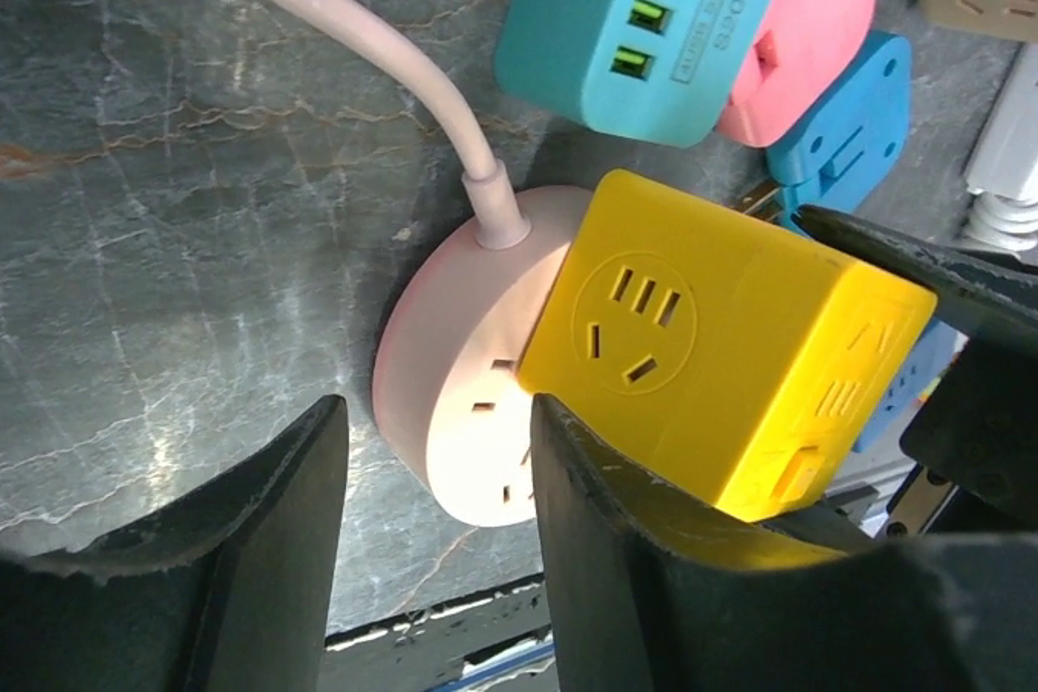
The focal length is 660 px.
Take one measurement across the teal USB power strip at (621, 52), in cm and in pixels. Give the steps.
Real span ≈ 5.9 cm
Edge pixels: (496, 52), (747, 52)
Apparent span = 747 - 496 = 251 px
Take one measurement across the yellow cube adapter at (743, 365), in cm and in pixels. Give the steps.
Real span ≈ 7.6 cm
Edge pixels: (555, 282), (866, 419)
Apparent span = √((866 - 555)² + (419 - 282)²) = 340 px
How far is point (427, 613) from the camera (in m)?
0.275
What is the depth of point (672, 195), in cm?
14.1
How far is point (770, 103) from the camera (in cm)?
19.2
